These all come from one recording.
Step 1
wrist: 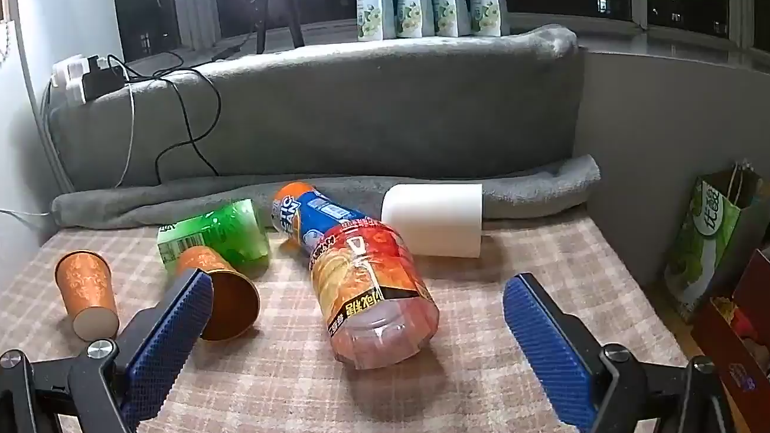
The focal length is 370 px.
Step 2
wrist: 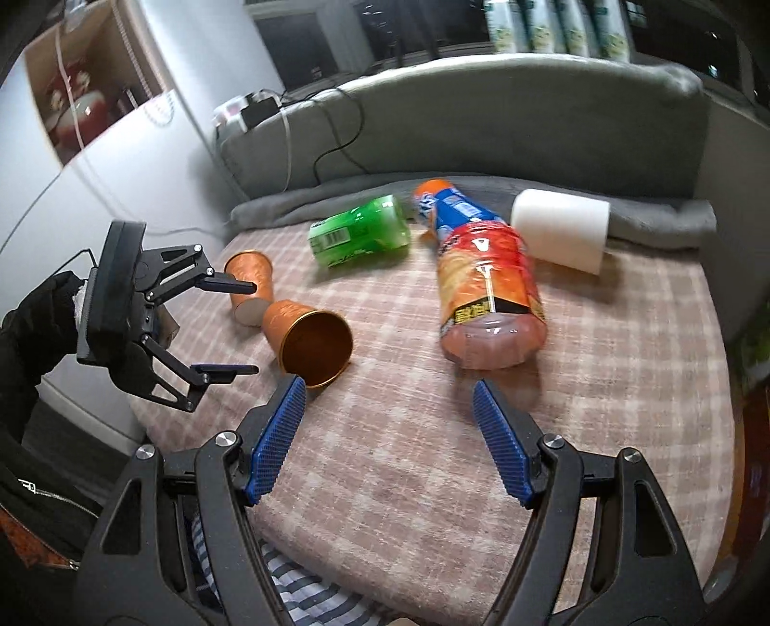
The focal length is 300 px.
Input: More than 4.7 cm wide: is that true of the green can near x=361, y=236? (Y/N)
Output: Y
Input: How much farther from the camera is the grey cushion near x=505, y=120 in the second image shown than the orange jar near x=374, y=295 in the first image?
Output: 6.2 cm
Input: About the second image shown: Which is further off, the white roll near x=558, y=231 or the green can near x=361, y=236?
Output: the green can
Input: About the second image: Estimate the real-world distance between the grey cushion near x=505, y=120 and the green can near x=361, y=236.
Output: 23.2 cm
